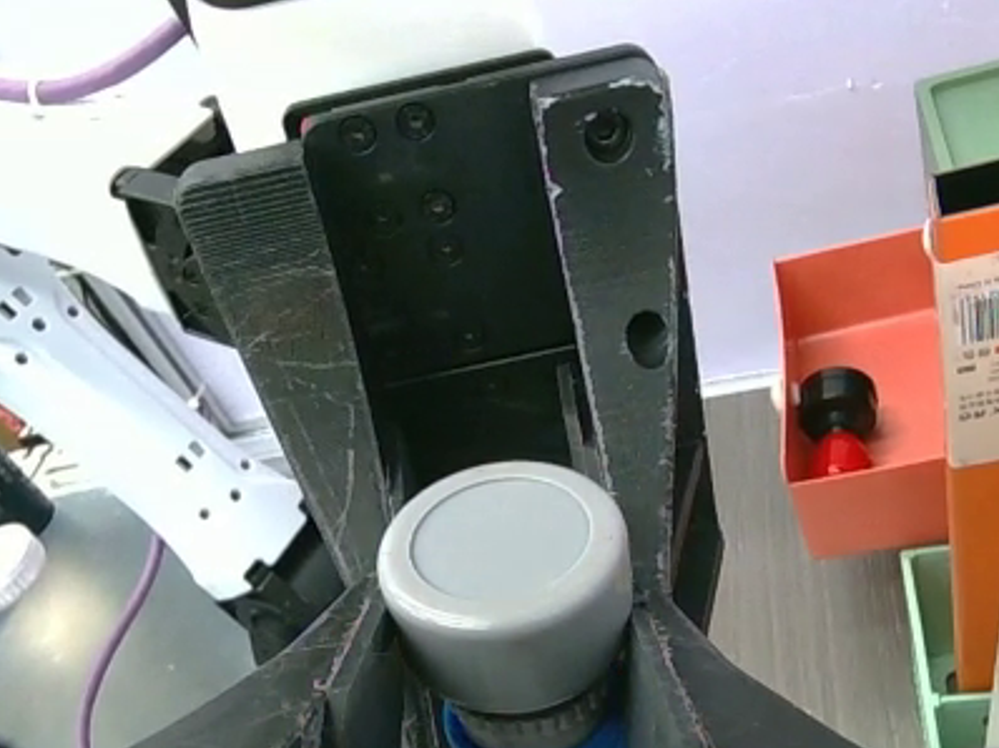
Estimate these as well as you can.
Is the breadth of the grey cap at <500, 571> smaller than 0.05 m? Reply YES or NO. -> YES
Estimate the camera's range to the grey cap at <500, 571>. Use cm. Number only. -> 12.2
